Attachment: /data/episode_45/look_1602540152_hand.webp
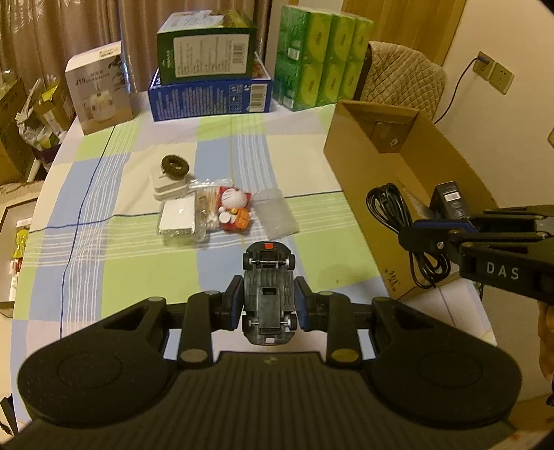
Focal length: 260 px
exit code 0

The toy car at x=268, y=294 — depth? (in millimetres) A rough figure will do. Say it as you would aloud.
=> one hundred forty-two millimetres
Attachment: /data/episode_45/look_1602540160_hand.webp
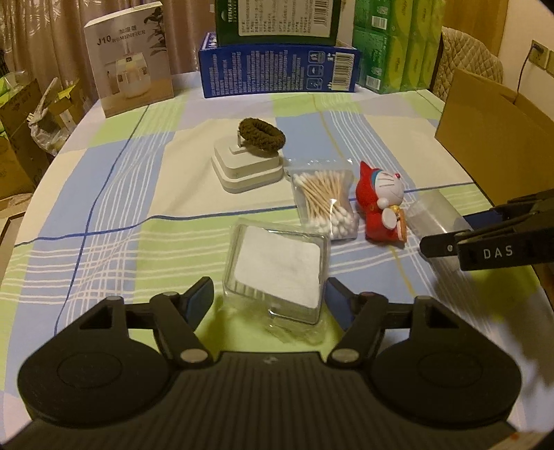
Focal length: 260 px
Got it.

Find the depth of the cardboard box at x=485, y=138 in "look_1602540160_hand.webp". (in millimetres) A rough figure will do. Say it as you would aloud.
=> two hundred thirty-seven millimetres
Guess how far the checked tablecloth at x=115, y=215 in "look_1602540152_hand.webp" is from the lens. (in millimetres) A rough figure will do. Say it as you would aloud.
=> three hundred sixty-nine millimetres
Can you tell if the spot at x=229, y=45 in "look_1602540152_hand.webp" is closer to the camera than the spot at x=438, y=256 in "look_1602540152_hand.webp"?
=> nope
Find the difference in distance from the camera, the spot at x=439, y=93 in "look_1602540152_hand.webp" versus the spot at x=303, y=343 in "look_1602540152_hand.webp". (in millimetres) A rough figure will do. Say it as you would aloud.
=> four hundred sixty-eight millimetres
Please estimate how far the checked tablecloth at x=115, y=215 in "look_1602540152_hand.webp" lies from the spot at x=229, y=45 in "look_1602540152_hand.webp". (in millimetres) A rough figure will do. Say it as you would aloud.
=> three hundred eighty-seven millimetres
